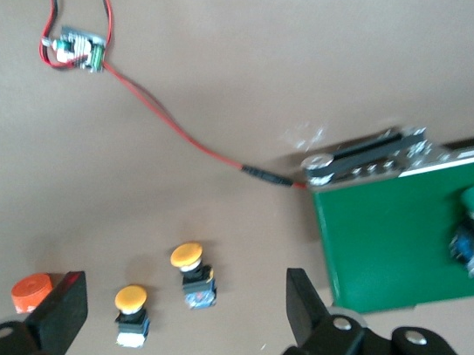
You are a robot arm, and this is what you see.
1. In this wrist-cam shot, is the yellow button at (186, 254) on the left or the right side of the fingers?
Left.
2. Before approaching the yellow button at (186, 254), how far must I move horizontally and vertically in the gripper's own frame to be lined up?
Left: 18 millimeters / down: 84 millimeters.
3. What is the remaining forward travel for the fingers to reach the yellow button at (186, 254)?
~233 millimeters.
